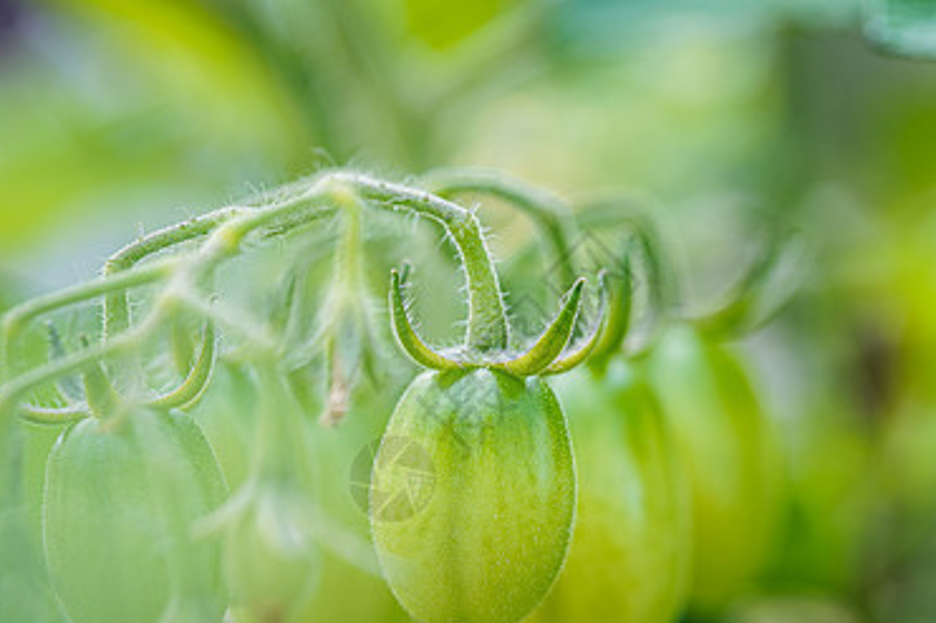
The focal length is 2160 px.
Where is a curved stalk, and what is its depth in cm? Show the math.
Location: (523, 203)
Opposite edges: (432, 172), (571, 238)
Size in the image = sqrt((571 - 432)^2 + (238 - 172)^2) = 154 px
Actual size ≈ 2.2 cm
Depth = focal length * actual size / size in the image = 2160 * 2.2 / 154 = 30.9 cm
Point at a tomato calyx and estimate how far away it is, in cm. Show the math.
Location: (505, 361)
Opposite edges: (394, 331), (594, 344)
Size in the image = sqrt((594 - 394)^2 + (344 - 331)^2) = 200 px
Actual size ≈ 2.5 cm
Depth = focal length * actual size / size in the image = 2160 * 2.5 / 200 = 27.0 cm
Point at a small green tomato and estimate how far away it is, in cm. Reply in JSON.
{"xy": [473, 498], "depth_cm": 27.6}
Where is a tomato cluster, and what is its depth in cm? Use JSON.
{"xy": [432, 495], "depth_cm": 27.6}
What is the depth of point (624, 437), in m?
0.314
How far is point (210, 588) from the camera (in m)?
0.261
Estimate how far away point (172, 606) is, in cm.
25.6
